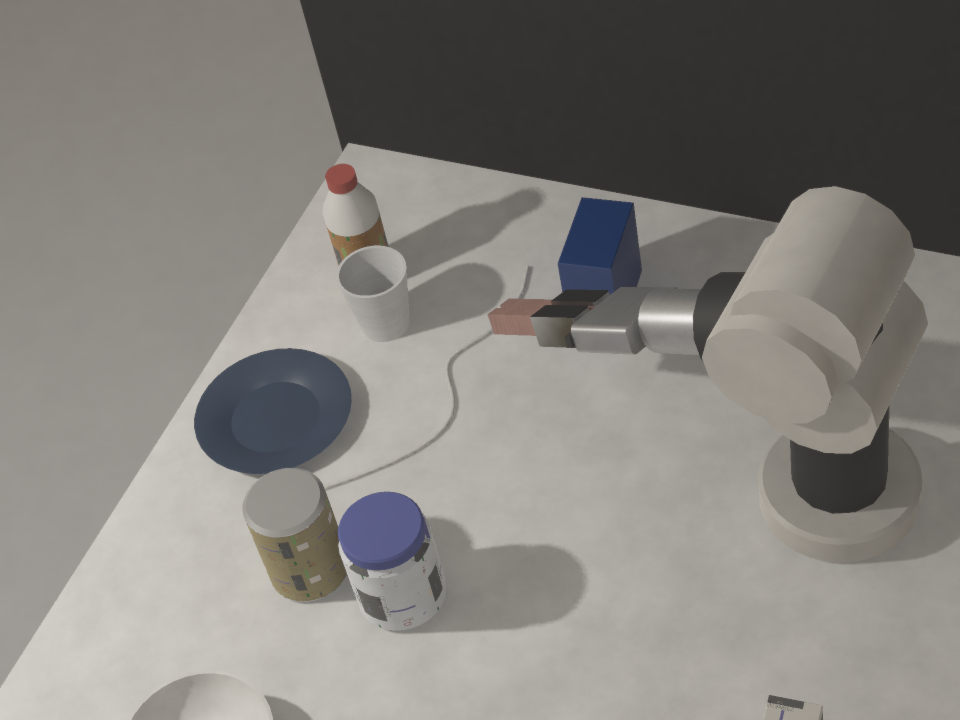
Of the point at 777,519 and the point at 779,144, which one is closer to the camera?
the point at 777,519

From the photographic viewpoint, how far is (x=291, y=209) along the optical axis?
3035 millimetres

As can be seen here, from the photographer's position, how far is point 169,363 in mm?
2850

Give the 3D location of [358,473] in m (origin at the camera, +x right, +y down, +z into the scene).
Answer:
(-0.115, 0.107, 1.739)

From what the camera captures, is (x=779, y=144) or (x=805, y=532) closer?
(x=805, y=532)

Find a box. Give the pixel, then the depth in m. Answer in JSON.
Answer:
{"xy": [601, 247], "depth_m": 1.751}

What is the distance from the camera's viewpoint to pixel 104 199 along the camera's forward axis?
3121 millimetres

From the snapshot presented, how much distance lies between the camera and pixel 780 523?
1.60 m

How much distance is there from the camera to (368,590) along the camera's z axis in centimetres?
157.4

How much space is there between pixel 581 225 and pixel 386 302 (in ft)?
0.67

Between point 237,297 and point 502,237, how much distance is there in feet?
3.55

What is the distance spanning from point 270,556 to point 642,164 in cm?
58.4

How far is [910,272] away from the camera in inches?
70.99

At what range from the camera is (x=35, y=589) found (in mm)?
2604

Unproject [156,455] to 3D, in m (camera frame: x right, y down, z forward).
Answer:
(-0.316, 0.093, 1.796)

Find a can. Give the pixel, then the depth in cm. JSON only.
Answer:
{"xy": [295, 533], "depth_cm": 157.6}

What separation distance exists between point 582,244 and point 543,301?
0.391 feet

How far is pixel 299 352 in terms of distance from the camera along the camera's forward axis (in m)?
1.84
